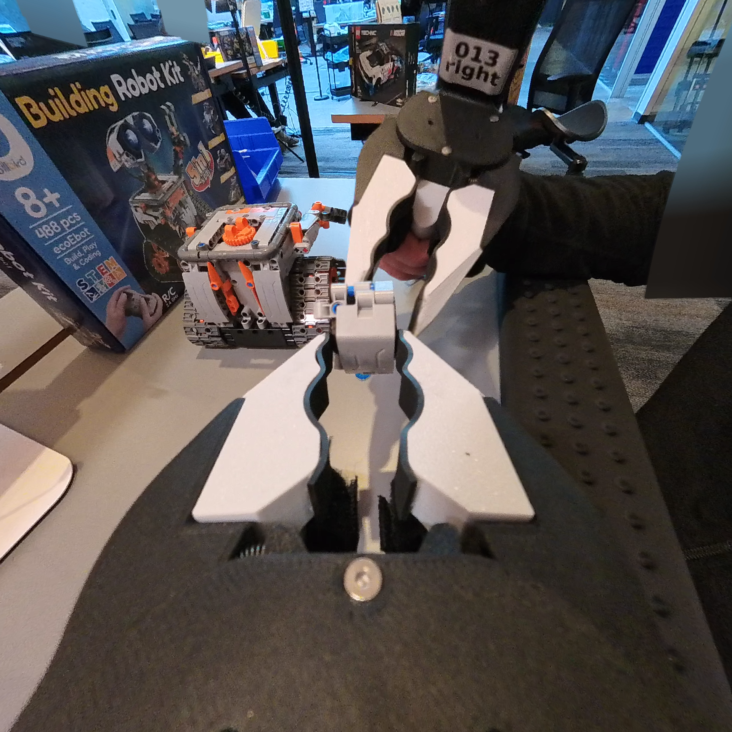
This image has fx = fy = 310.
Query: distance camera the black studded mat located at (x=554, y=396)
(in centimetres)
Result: The estimated depth of the black studded mat located at (x=554, y=396) from the camera is 25.2 cm.
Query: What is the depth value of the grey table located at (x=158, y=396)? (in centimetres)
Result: As far as I can tell, the grey table located at (x=158, y=396) is 30.6 cm from the camera.
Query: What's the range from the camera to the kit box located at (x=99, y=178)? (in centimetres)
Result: The kit box located at (x=99, y=178) sits 28.9 cm from the camera.
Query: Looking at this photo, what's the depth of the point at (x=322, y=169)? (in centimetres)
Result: The distance between the lens and the point at (x=322, y=169) is 286.3 cm.
